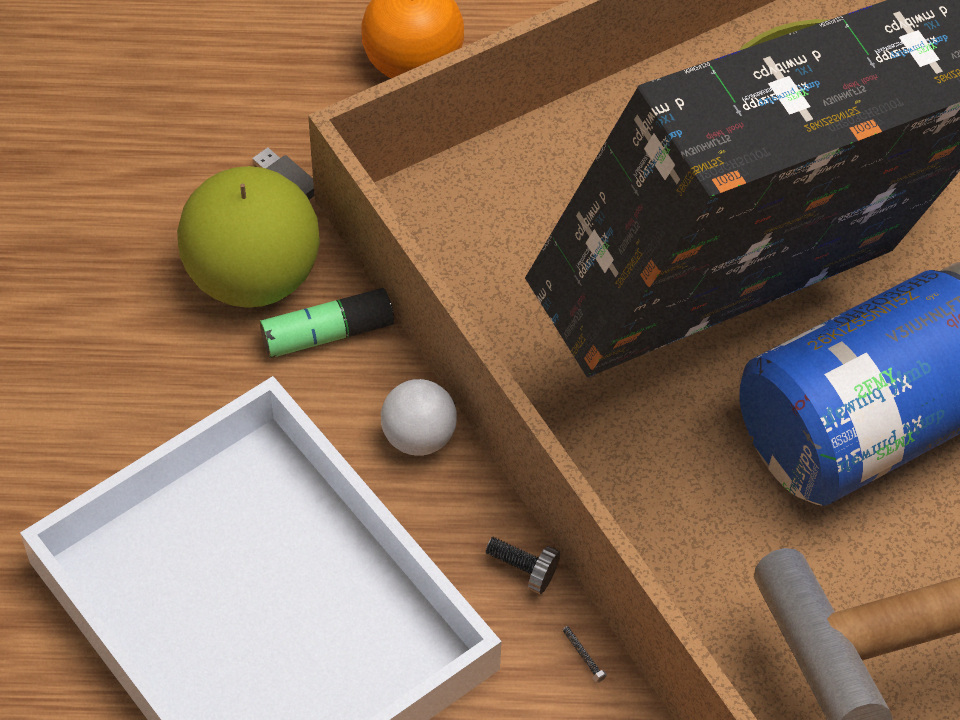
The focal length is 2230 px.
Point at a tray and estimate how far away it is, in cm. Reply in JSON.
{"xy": [259, 580], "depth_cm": 112.9}
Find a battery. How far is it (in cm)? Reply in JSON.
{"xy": [327, 322], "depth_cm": 119.7}
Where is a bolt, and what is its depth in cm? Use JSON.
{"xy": [585, 655], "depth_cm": 110.7}
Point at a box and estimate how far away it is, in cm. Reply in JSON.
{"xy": [755, 179], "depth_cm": 96.8}
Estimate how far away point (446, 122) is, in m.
1.26
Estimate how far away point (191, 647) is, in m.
1.11
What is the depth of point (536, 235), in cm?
125.1
